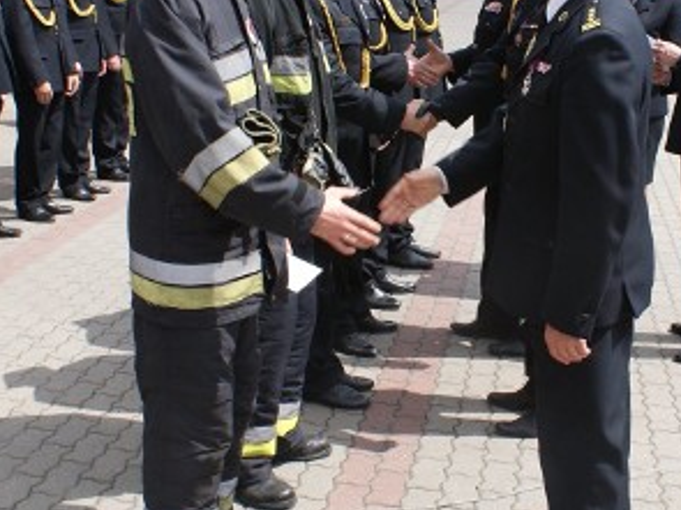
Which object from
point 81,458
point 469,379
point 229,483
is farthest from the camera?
point 469,379

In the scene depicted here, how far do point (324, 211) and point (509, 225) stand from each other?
54 centimetres

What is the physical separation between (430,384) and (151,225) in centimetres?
253

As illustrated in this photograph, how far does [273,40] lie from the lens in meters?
3.72

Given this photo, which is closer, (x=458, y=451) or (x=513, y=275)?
(x=513, y=275)

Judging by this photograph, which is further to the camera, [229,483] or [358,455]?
[358,455]

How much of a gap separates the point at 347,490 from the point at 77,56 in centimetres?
522

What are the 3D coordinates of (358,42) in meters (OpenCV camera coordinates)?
(0.08, -0.96, 5.18)

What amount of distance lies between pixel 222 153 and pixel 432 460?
6.80 feet

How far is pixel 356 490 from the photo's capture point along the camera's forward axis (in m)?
4.34

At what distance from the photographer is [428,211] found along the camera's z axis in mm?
9154

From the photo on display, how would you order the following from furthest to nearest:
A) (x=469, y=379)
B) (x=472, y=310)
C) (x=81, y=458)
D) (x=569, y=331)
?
(x=472, y=310) > (x=469, y=379) > (x=81, y=458) > (x=569, y=331)

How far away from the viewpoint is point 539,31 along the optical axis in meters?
3.19

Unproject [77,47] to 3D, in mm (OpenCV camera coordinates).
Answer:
(-1948, -1548, 8653)

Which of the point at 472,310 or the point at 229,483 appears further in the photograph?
the point at 472,310

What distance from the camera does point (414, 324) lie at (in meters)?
6.34

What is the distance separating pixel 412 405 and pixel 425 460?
1.99 ft

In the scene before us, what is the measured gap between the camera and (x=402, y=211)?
3.47 meters

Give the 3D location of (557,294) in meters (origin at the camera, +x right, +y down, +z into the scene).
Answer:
(0.57, 0.10, 3.00)

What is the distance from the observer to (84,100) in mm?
8958

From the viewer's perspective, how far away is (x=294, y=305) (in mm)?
3989

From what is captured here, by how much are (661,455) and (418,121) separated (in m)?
1.69

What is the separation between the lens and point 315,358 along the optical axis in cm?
516
